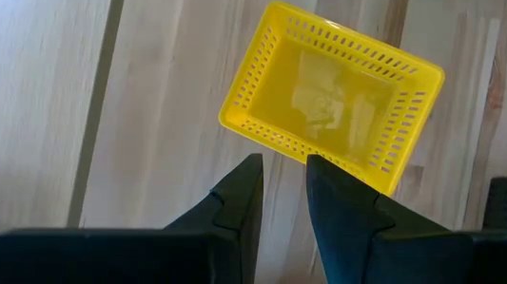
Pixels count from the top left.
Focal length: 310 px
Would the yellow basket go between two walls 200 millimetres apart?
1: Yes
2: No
1
